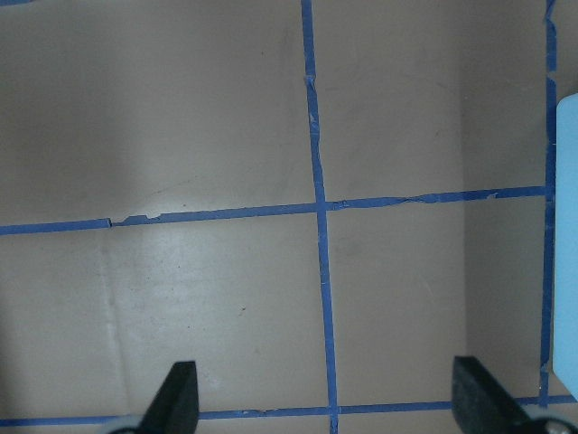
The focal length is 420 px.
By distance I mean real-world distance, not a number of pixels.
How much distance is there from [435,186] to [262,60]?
0.722 feet

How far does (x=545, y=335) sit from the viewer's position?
458mm

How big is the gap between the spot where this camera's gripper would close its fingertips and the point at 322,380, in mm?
346

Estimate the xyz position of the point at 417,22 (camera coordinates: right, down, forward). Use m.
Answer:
(0.124, -0.191, 0.411)

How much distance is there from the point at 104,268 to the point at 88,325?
0.238ft

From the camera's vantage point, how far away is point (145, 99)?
438 mm

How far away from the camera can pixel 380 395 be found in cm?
48.0

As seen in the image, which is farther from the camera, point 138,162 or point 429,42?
point 138,162

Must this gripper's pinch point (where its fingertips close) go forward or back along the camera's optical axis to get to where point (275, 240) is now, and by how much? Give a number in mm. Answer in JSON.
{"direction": "forward", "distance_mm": 296}

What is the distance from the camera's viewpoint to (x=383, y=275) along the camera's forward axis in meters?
0.456

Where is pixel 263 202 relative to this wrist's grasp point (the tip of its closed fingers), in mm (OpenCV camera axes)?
(-41, -74, 289)

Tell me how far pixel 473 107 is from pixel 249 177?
0.238 meters

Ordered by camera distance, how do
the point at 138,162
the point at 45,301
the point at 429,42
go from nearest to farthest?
the point at 429,42 → the point at 138,162 → the point at 45,301

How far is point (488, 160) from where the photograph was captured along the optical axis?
429 mm

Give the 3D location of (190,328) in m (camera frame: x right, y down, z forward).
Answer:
(-0.115, 0.127, 0.479)

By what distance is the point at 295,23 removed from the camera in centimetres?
41.7

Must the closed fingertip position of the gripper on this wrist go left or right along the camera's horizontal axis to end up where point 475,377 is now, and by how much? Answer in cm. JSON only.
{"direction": "right", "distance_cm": 4.4}

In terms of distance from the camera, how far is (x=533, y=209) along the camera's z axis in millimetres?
435

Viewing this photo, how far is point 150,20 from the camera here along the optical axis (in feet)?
1.389

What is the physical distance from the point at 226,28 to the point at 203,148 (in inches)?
4.81

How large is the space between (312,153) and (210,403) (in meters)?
0.314

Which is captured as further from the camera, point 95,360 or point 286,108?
point 95,360

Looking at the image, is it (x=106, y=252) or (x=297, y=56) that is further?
(x=106, y=252)

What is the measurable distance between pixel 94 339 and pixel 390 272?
0.348m

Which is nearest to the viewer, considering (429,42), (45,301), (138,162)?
(429,42)

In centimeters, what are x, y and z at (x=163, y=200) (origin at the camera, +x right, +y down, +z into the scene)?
(-13.7, -1.8, 45.5)

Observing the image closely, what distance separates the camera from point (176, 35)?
425 millimetres
